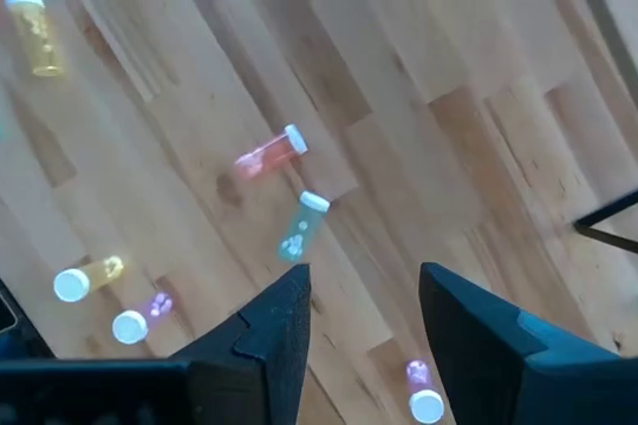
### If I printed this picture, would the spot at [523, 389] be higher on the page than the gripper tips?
no

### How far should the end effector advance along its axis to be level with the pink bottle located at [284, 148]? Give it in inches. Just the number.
10.0

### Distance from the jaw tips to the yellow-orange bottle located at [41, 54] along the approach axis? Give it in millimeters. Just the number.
280

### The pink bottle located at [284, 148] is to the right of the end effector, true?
no

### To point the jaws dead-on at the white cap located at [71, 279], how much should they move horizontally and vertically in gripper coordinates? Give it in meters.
0.230 left; 0.105 down

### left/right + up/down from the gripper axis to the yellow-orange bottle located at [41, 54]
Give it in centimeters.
28.0 left; 7.0 up

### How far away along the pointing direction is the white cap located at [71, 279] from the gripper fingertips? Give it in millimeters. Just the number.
179

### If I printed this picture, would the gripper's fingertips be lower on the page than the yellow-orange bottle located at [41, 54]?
yes

